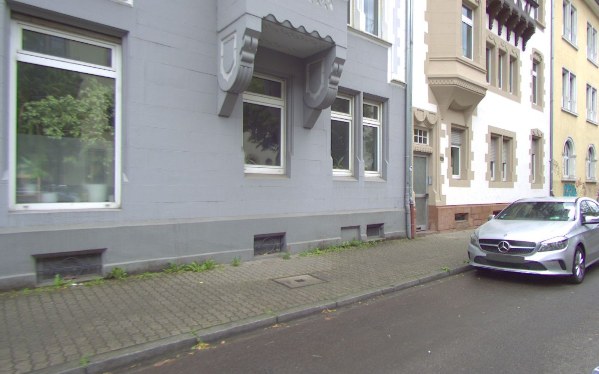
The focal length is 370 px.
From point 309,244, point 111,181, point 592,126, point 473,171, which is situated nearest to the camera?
point 111,181

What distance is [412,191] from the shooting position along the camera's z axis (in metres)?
10.5

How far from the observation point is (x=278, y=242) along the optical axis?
299 inches

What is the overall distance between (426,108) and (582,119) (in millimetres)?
15867

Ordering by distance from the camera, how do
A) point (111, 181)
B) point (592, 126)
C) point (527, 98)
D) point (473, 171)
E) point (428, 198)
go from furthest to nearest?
1. point (592, 126)
2. point (527, 98)
3. point (473, 171)
4. point (428, 198)
5. point (111, 181)

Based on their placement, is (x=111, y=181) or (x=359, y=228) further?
(x=359, y=228)

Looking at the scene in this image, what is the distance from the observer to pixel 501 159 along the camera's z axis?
14.2m

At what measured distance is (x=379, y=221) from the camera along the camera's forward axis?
31.0ft

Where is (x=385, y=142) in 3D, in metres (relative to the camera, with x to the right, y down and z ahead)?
(2.31, -1.14, 9.86)

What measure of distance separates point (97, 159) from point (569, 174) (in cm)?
2275

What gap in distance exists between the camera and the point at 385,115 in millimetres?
9859

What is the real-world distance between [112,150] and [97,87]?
3.16 ft

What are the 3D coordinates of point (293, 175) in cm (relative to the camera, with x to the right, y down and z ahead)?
(-12, -23, 779)

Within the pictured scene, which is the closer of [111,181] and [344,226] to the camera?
[111,181]

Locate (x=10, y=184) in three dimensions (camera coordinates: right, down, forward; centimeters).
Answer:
(-390, -3, 511)

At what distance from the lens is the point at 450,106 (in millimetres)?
11810

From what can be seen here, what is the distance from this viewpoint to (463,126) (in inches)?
491

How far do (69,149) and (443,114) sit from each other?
9.96m

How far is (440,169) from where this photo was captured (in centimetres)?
1140

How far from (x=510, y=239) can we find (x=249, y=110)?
6.56m

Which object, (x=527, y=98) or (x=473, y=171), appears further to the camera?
(x=527, y=98)

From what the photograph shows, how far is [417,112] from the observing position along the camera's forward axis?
10664mm

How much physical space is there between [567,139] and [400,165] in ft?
47.3
